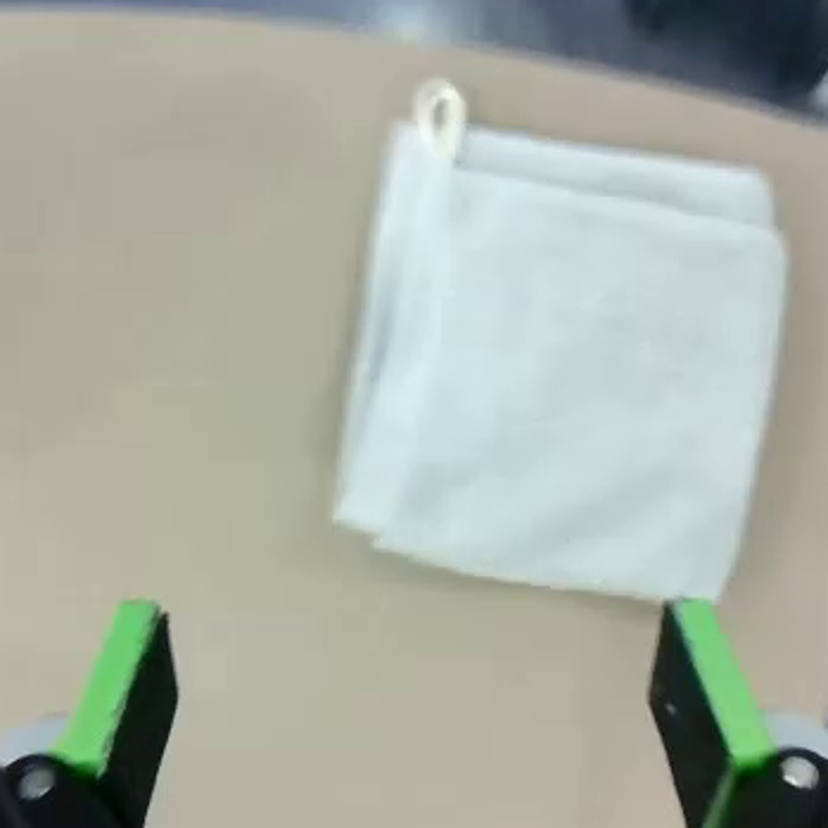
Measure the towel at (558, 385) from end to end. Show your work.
Real size ≈ 19.9 cm
Edges: (524, 581), (601, 147)
Apparent size = √((601 - 524)² + (581 - 147)²) = 441 px
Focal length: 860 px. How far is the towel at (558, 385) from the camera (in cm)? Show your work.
Depth = focal length × real size / apparent size = 860 × 19.9 / 441 = 38.8 cm
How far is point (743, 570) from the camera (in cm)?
37.7
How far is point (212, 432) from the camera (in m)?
0.402
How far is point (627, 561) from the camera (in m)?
0.367
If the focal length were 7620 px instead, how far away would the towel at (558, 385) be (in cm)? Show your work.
Depth = focal length × real size / apparent size = 7620 × 19.9 / 441 = 343.9 cm
